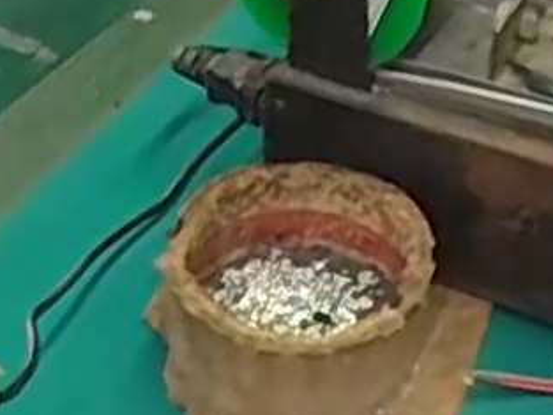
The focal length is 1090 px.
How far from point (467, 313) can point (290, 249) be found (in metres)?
0.067

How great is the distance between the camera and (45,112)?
45.5 centimetres

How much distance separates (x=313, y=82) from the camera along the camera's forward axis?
0.366m

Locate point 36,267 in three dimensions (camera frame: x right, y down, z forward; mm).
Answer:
(-92, 23, 418)

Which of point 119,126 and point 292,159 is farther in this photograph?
point 119,126

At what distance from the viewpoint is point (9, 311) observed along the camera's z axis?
407mm

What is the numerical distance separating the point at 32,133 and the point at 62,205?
0.115 feet

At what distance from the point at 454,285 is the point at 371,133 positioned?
0.063 metres

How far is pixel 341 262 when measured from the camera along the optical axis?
394 millimetres

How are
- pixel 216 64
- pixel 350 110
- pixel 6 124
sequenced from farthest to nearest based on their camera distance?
1. pixel 6 124
2. pixel 216 64
3. pixel 350 110

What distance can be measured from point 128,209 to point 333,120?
114 mm

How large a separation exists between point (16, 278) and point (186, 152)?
90 millimetres

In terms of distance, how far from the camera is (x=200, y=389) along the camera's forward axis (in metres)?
0.343

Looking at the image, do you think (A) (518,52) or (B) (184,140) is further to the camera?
(B) (184,140)

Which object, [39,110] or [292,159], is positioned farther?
[39,110]

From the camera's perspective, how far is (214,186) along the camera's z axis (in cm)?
36.6

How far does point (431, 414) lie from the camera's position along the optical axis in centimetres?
34.1

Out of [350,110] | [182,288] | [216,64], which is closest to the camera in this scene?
[182,288]

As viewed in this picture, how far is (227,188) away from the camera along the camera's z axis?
1.208ft

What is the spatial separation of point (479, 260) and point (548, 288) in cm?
2.4

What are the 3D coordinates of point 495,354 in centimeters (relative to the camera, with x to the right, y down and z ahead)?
(7.2, 4.8, 36.1)

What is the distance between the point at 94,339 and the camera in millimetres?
368

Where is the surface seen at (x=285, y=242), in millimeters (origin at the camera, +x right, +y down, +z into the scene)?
(3, 13, 395)
